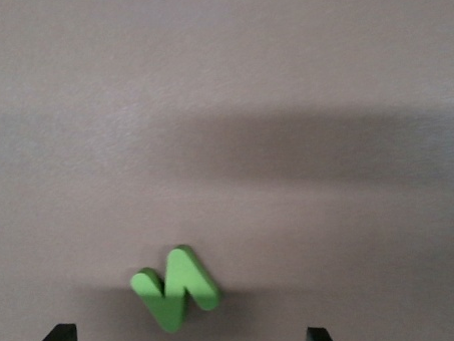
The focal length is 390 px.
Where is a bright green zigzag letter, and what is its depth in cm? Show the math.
Position in the image: (187, 277)
Opposite edges: (148, 308), (206, 270)
Size in pixels = √((206 - 148)² + (308 - 270)²) = 69 px
Actual size ≈ 3.2 cm
Distance = focal length · actual size / size in pixels = 390 · 3.2 / 69 = 18.1 cm
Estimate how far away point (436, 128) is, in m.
0.161
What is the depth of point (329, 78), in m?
0.160
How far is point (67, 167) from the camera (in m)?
0.174
